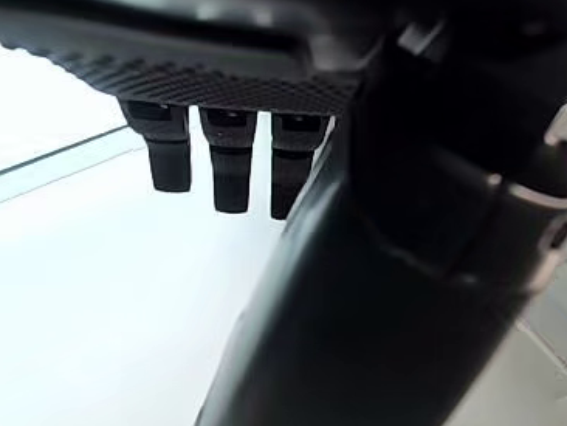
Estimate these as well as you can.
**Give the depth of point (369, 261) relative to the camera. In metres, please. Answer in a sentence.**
Relative to the camera, point (369, 261) sits at a depth of 0.056 m.

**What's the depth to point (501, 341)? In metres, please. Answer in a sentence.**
Point (501, 341) appears at a camera distance of 0.060 m.

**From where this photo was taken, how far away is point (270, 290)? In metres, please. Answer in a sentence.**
The distance from the camera to point (270, 290) is 0.064 m.

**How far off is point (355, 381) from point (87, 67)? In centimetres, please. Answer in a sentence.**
The direct distance between point (87, 67) and point (355, 381) works out to 5.8 cm.

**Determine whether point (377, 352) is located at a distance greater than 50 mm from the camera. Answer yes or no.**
Yes.

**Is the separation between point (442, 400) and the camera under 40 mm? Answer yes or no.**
No.

